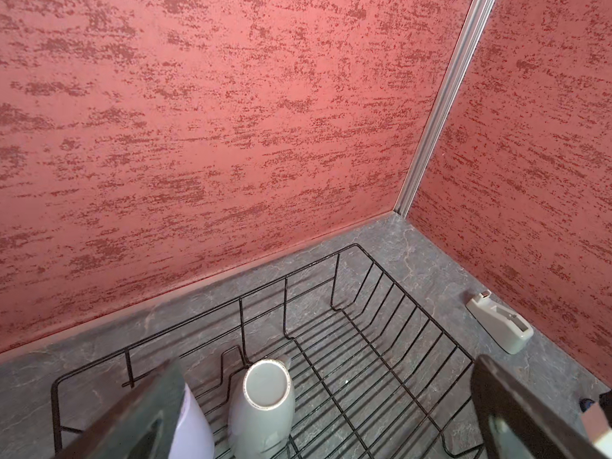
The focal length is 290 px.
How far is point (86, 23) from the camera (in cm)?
29.2
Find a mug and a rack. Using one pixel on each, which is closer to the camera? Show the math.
Mug: pixel (262, 409), depth: about 30.3 cm
Rack: pixel (379, 367), depth: about 50.7 cm
Depths: 30.3 < 50.7
Answer: mug
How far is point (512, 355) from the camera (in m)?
0.585
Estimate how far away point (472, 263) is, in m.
0.815
